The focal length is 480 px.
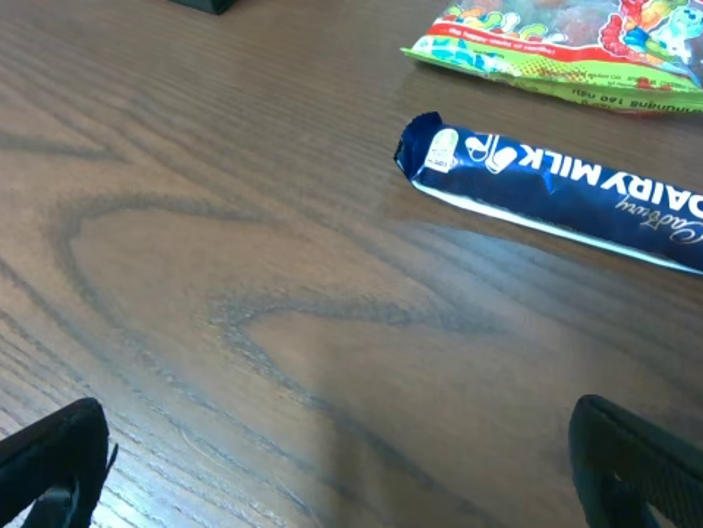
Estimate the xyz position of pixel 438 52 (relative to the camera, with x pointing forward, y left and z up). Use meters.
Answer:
(0.240, -0.044, 0.107)

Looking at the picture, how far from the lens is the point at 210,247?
0.210 m

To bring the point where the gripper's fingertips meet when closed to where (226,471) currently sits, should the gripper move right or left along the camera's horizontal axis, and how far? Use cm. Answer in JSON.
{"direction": "left", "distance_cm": 4.1}

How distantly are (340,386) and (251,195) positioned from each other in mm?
98

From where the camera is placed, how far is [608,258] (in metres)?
0.202

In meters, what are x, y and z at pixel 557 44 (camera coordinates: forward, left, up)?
(0.232, -0.099, 0.106)

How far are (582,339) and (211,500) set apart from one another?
15.0 centimetres

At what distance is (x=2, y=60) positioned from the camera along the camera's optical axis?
26.9 centimetres

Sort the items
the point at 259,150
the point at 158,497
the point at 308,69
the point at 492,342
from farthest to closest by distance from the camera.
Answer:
1. the point at 308,69
2. the point at 259,150
3. the point at 492,342
4. the point at 158,497

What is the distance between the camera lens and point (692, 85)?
21.4cm

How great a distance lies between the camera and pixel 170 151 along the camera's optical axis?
0.234 m

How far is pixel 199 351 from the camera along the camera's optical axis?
18.8 centimetres

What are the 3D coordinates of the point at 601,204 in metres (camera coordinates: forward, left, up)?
(0.187, -0.096, 0.023)

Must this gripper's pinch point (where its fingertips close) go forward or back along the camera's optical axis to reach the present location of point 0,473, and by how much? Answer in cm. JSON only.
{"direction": "back", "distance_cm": 2.8}

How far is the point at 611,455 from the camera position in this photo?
0.267ft

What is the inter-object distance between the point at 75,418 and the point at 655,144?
0.839 ft

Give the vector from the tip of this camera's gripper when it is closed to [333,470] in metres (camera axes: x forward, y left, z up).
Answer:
(0.073, 0.002, -0.038)

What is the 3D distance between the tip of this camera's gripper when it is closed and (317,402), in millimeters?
86

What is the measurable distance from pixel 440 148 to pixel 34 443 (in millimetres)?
173

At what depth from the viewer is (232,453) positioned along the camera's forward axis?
171 mm

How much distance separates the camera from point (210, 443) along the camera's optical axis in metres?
0.173

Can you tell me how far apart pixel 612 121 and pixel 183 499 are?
0.824 ft

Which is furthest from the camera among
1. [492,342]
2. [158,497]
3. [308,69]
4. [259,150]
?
[308,69]

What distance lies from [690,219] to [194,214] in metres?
0.203

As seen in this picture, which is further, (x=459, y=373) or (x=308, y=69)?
(x=308, y=69)

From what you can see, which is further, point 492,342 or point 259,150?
point 259,150
